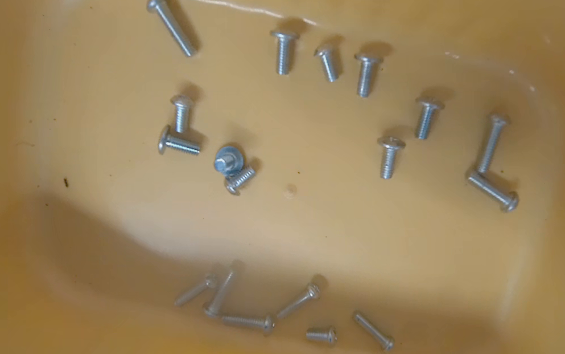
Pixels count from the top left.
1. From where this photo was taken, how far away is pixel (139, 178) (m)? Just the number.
0.179
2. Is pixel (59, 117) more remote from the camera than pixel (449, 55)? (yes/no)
yes
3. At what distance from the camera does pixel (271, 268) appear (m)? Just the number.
0.178
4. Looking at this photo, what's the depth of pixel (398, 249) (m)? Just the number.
0.168
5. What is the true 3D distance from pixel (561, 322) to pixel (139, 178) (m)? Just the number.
0.190
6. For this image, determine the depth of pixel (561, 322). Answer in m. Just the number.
0.144
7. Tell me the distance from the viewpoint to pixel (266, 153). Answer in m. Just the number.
0.169
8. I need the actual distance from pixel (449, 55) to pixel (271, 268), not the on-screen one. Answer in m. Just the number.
0.115
